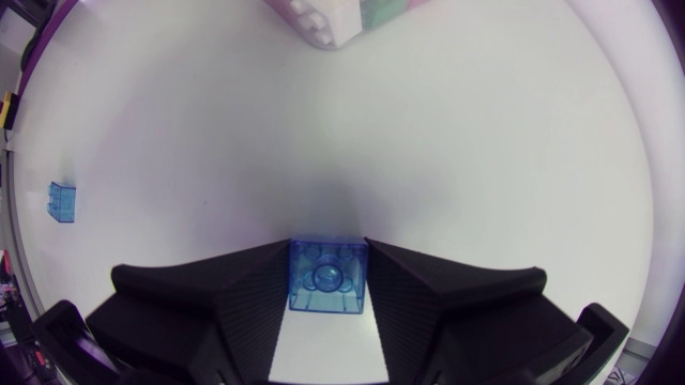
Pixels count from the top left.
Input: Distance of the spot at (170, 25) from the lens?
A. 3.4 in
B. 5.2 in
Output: B
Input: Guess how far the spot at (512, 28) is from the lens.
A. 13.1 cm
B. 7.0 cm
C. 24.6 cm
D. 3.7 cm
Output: A
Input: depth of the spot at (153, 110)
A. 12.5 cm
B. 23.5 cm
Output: A
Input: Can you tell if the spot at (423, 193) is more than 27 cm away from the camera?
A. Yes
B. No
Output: B
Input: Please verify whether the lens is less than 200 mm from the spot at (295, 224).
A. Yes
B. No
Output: A
